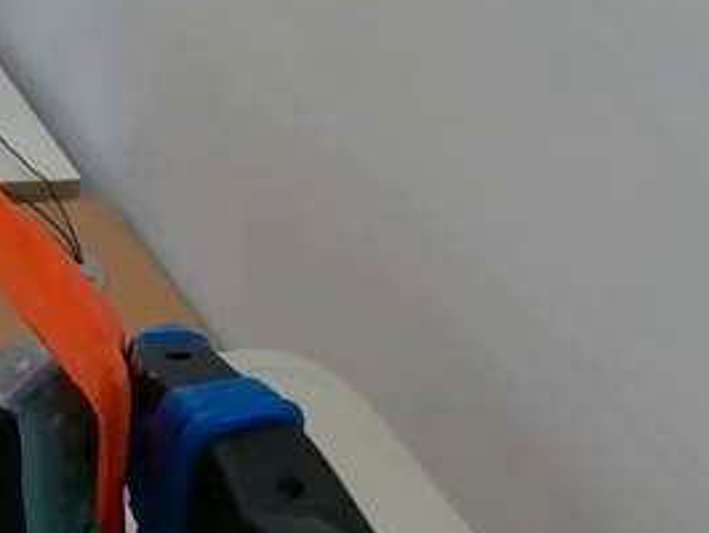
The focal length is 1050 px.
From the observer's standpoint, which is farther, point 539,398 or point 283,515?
point 539,398

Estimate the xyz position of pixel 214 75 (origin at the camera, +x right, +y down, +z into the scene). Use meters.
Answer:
(-0.126, -0.170, 0.939)

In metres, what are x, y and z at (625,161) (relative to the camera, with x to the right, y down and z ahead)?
(0.157, -0.061, 0.642)

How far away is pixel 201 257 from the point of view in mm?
985

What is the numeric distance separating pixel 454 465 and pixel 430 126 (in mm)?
242

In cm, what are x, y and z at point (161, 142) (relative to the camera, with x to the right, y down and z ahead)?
(-18.9, -12.1, 101.6)

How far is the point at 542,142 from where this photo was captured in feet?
2.242

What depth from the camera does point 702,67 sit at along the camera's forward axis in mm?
602

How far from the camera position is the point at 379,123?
2.593ft

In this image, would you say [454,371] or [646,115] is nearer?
[646,115]

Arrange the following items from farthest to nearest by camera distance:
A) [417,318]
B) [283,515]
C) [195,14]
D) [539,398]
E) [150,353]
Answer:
[195,14]
[417,318]
[539,398]
[150,353]
[283,515]

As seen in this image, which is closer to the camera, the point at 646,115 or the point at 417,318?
the point at 646,115

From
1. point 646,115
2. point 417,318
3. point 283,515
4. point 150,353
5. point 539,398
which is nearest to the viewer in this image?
point 283,515

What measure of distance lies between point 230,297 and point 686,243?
0.451 meters

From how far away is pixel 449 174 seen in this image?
74.4cm

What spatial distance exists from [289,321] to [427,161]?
0.210 meters

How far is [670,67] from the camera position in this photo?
61.6 centimetres

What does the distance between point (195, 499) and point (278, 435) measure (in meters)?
0.011

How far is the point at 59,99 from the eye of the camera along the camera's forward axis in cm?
116.6

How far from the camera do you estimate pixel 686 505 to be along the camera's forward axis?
0.627 metres

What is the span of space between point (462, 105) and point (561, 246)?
0.405 feet

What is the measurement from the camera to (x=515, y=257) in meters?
0.707

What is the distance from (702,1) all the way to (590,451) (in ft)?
0.896
